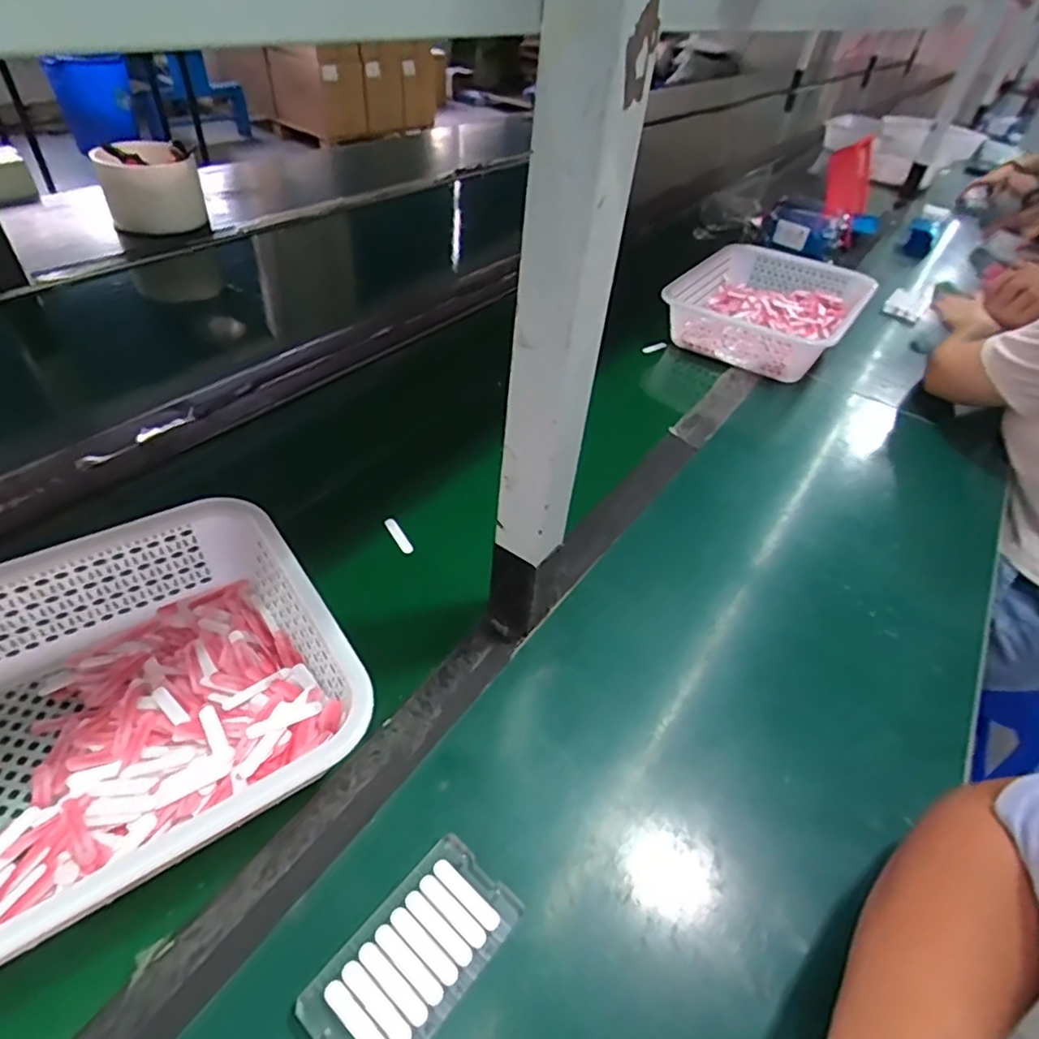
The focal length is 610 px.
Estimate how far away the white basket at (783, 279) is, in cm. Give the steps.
Edges: (669, 283), (844, 335)
True span ≈ 31.1 cm
Span in pixels = √((844 - 669)² + (335 - 283)²) = 183 px
Depth = focal length × true span / span in pixels = 610 × 31.1 / 183 = 103.7 cm
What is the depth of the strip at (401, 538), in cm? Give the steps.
Edges: (387, 518), (411, 554)
True span ≈ 4.4 cm
Span in pixels = √((411 - 387)² + (554 - 518)²) = 43 px
Depth = focal length × true span / span in pixels = 610 × 4.4 / 43 = 62.4 cm
